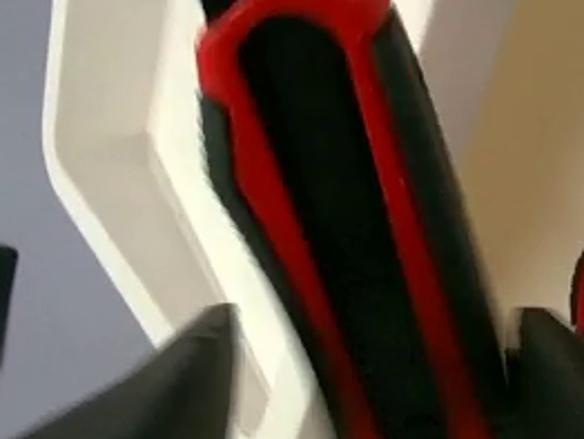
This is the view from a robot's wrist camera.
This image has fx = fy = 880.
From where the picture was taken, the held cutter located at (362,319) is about 125 millimetres away.
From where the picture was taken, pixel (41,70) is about 624 millimetres away.
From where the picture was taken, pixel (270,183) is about 117 millimetres away.
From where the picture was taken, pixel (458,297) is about 122 millimetres away.
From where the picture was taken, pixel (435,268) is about 120 millimetres away.
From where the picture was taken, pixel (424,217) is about 117 millimetres away.
